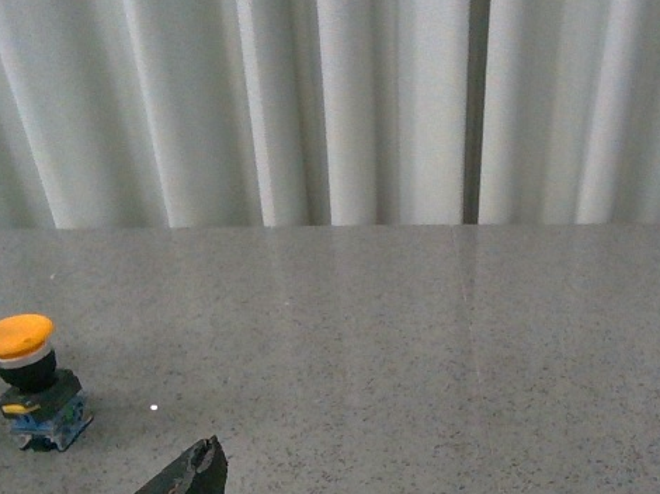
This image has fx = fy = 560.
Do we move right or left to line up with the yellow cap?

left

Moving forward 20 in along where it's aimed, does the hand stay short of the yellow cap? Answer yes or no.

no

